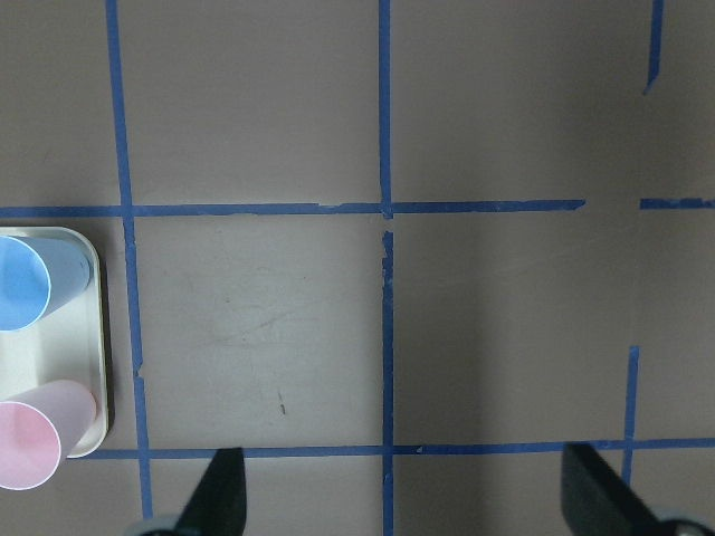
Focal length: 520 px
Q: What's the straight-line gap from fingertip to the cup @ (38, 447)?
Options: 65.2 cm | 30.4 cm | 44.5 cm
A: 44.5 cm
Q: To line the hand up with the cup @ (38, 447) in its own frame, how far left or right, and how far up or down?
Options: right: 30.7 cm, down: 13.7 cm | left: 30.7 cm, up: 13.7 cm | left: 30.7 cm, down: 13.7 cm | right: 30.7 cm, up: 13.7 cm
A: left: 30.7 cm, down: 13.7 cm
